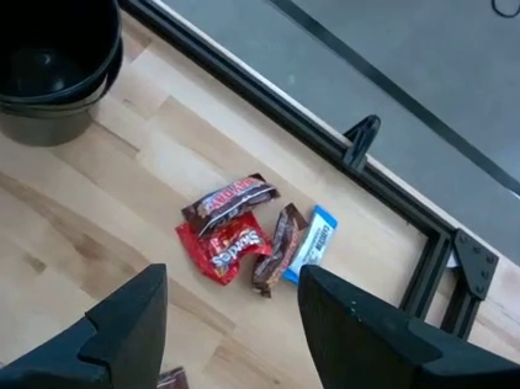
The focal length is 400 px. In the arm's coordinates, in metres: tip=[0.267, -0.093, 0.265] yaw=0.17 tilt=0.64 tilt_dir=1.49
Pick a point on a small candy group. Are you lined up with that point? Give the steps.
Small candy group: at (253, 234)
Going straight down, the gripper lands at: (161, 313)
Gap right in the image ≈ 0.087 m
Gap up in the image ≈ 0.077 m
Image right, in the arm's axes = (cos(yaw), sin(yaw)) = (cos(0.17), sin(0.17)) = (0.986, 0.169)
Image up, in the arm's axes = (-sin(yaw), cos(yaw)) = (-0.169, 0.986)
Move = gap right · image right + gap up · image up = 0.087 · (0.986, 0.169) + 0.077 · (-0.169, 0.986) = (0.073, 0.091) m
Target = tip + move = (0.267, -0.093) + (0.073, 0.091) = (0.340, -0.002) m
Length of the move = √(0.073² + 0.091²) = 0.117 m
Lined up (within 0.02 m)? 0.117 ≥ 0.02, so no
